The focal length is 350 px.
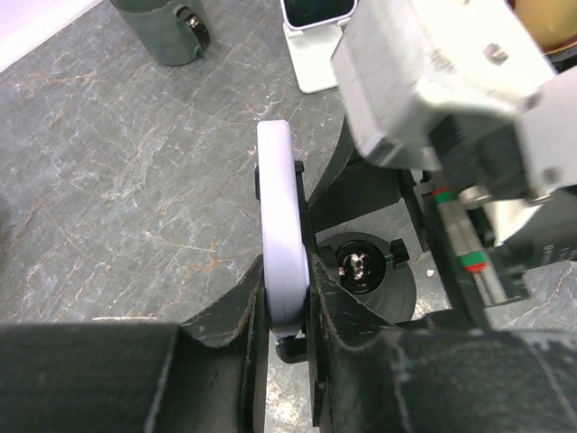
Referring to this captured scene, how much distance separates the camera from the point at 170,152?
406 millimetres

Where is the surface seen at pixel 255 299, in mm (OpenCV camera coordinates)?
(-11, 23, 99)

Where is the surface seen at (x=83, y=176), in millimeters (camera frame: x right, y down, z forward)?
(-246, -48, 411)

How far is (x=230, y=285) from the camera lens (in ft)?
1.166

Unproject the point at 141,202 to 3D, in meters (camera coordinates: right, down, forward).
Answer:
(-0.170, -0.017, 0.392)

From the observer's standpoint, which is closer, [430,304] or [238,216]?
[430,304]

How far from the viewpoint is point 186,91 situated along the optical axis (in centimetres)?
42.7

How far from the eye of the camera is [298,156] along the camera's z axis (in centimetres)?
38.6

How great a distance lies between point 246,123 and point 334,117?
0.100 meters

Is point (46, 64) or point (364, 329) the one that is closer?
point (364, 329)

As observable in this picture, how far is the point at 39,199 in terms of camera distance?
16.10 inches

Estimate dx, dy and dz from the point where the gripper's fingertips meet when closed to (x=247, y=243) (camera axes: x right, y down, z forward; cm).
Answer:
(-4.6, 0.8, 21.6)

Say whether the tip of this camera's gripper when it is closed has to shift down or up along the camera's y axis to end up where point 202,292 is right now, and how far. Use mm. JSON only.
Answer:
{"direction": "down", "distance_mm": 57}

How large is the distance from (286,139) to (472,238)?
0.076m

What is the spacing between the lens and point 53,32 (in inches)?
18.98

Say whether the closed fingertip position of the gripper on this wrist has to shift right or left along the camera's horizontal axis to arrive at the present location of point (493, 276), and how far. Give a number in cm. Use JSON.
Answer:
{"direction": "right", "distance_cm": 7.1}

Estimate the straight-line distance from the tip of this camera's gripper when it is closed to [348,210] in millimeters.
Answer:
83

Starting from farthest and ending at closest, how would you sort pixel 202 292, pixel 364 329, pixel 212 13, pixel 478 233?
pixel 212 13 → pixel 202 292 → pixel 478 233 → pixel 364 329

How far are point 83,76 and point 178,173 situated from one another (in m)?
0.202

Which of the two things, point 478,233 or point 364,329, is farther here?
point 478,233

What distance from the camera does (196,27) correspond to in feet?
1.187

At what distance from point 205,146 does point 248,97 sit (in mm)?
77

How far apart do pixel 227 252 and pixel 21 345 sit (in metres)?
0.336

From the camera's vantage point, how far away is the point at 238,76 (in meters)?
0.424

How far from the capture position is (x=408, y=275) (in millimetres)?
322

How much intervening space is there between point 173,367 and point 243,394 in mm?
42

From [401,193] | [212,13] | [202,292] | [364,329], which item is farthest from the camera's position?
[212,13]
